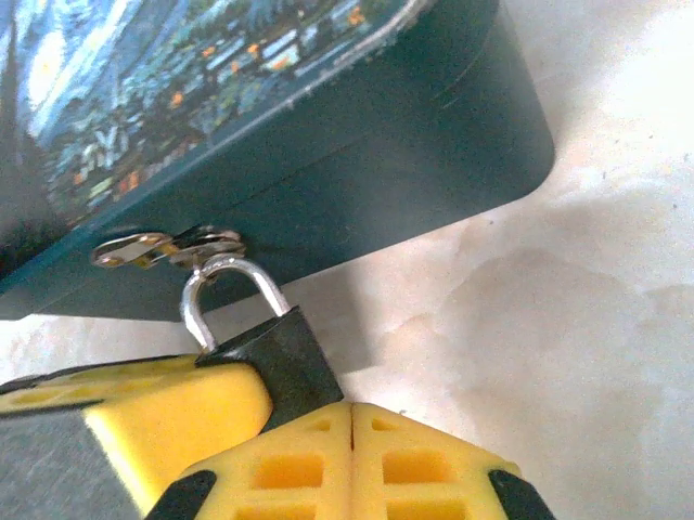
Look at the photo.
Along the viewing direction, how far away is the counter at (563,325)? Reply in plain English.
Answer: The camera is 10cm from the counter at (563,325).
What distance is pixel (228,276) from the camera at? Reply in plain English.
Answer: Around 14cm.
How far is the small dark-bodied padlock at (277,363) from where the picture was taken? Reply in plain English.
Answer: It's 11cm away.
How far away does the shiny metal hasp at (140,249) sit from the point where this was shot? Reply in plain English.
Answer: Depth: 9cm.
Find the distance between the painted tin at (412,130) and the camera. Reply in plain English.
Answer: It's 7cm away.
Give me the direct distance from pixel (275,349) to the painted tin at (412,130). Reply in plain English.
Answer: Around 6cm, point to point.
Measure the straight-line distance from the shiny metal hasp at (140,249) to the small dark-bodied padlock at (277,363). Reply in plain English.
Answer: Close to 4cm.
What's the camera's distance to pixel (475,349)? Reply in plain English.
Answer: 11cm from the camera.
